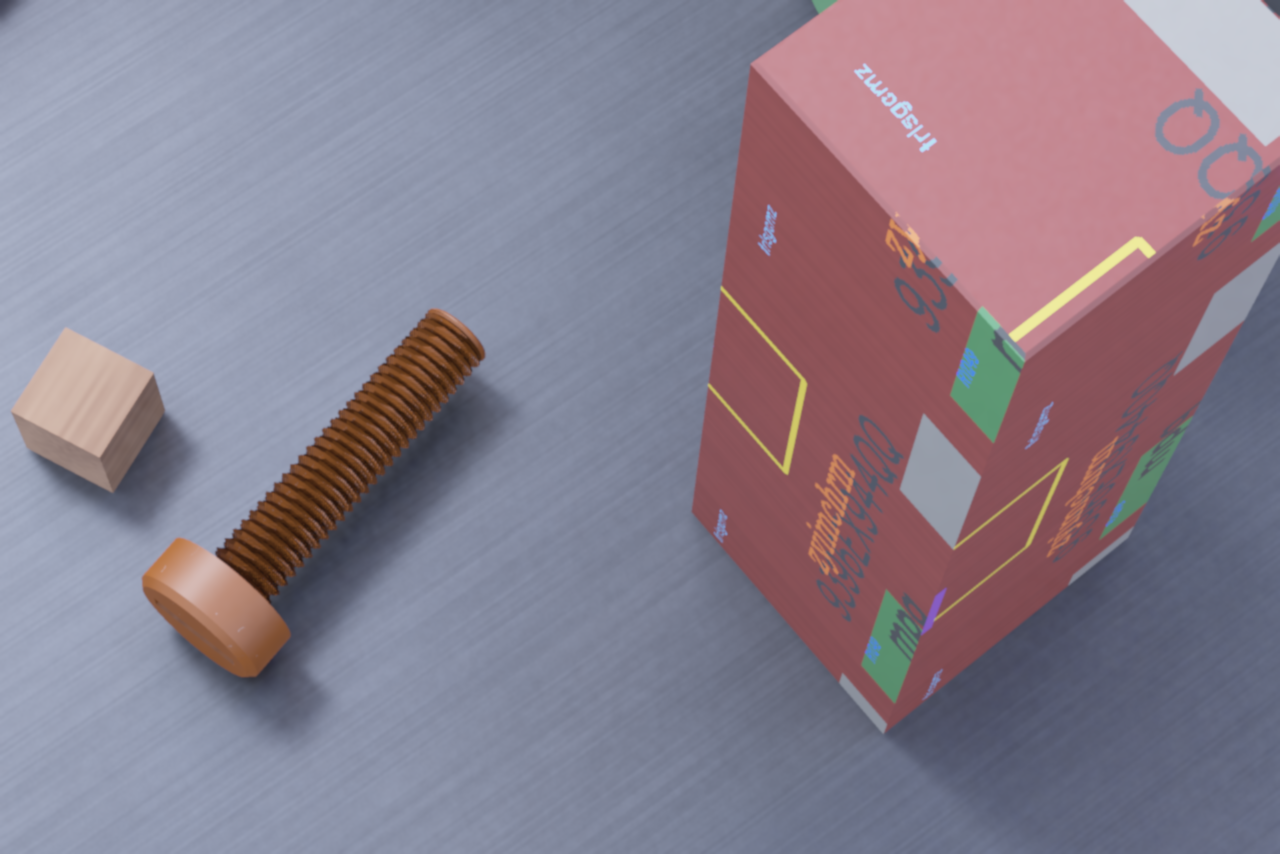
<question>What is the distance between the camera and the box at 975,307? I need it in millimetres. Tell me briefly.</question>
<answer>Relative to the camera, the box at 975,307 sits at a depth of 449 mm.</answer>
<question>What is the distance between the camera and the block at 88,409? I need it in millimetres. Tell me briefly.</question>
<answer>Relative to the camera, the block at 88,409 sits at a depth of 631 mm.</answer>
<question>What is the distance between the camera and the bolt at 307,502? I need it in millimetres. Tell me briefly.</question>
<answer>Relative to the camera, the bolt at 307,502 sits at a depth of 624 mm.</answer>
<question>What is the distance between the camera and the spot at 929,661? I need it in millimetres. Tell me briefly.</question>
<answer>Relative to the camera, the spot at 929,661 sits at a depth of 599 mm.</answer>
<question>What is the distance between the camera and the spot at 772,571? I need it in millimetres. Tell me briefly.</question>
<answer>Relative to the camera, the spot at 772,571 sits at a depth of 625 mm.</answer>
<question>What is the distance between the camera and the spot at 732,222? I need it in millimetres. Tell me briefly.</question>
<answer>Relative to the camera, the spot at 732,222 sits at a depth of 513 mm.</answer>
